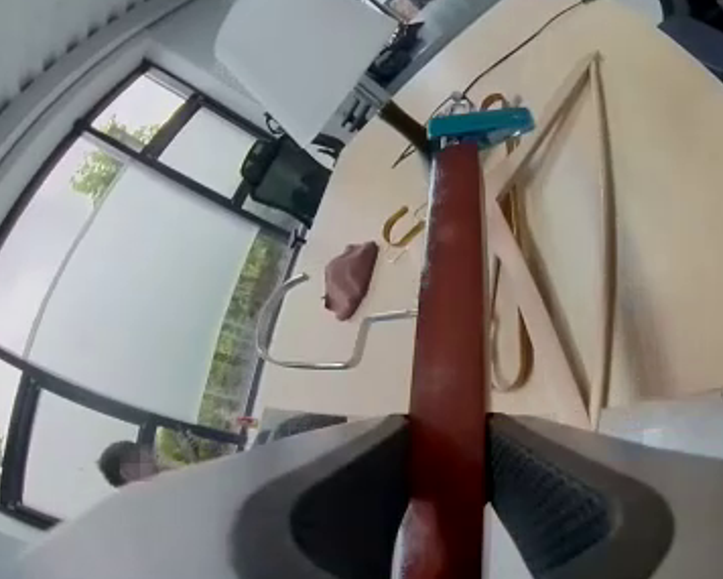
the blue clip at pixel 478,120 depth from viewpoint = 5.5in
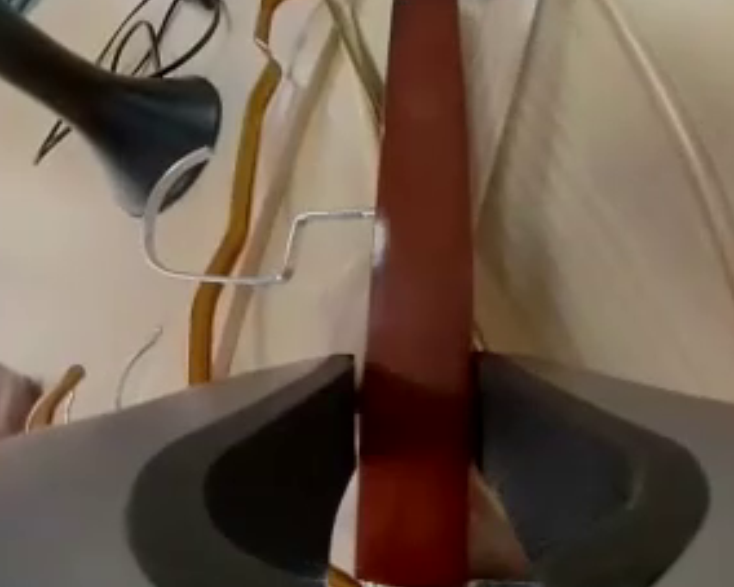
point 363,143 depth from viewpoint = 6.3in
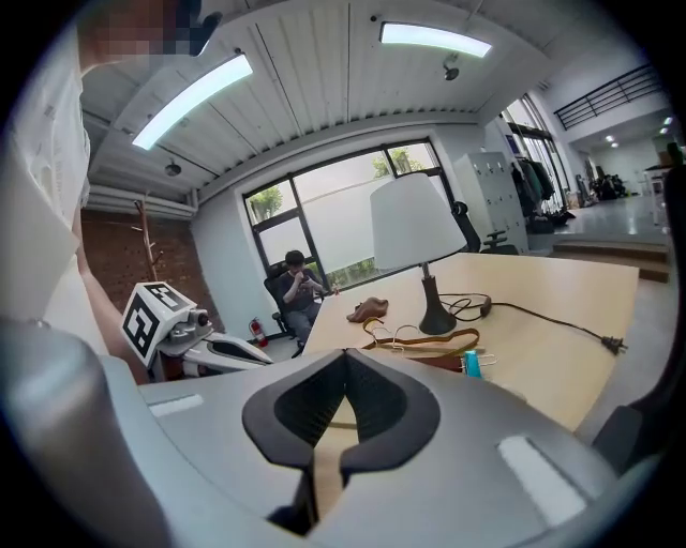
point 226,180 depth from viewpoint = 80.3in
